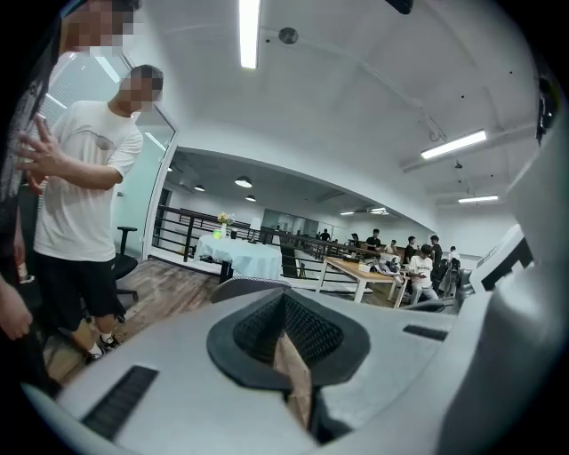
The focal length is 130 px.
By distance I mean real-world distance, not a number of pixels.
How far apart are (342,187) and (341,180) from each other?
0.430 feet

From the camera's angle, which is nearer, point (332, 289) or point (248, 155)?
point (248, 155)

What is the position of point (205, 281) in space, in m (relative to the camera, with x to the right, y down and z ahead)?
(-1.185, 0.850, 1.812)

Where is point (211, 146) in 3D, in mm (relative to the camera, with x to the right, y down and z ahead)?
(-1281, -1421, 2022)

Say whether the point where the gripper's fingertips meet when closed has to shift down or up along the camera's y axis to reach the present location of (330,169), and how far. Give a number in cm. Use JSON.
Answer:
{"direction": "up", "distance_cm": 118.8}

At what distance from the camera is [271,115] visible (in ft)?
7.315

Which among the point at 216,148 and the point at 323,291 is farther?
the point at 323,291

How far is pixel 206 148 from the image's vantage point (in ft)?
6.578

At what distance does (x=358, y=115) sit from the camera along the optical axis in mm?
2240

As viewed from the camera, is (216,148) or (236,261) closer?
(236,261)

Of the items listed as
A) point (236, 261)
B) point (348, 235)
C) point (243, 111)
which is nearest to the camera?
point (236, 261)

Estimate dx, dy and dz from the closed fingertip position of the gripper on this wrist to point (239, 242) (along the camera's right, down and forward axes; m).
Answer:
(-0.580, 0.160, 1.598)

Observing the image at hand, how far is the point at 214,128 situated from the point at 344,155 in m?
2.677

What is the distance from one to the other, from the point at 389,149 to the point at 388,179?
2.881 ft

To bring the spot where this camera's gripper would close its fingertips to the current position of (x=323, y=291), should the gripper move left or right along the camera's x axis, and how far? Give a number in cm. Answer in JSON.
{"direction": "right", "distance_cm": 76.7}

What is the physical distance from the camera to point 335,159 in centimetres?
252.8

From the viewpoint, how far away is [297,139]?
2353mm

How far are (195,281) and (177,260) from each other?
0.676 meters

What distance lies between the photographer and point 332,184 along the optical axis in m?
2.531

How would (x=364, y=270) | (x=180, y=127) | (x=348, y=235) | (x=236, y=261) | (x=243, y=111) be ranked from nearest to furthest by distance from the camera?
(x=236, y=261) < (x=364, y=270) < (x=180, y=127) < (x=243, y=111) < (x=348, y=235)

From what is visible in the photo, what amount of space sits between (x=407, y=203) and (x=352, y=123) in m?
2.713

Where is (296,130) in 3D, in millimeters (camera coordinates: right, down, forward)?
(264, -1911, 2344)

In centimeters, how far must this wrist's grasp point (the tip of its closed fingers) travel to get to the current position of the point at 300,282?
271.3

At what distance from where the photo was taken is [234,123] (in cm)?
209.9

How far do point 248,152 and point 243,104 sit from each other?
116.9 centimetres

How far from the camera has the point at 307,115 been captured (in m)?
2.357

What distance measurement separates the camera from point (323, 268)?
2173mm
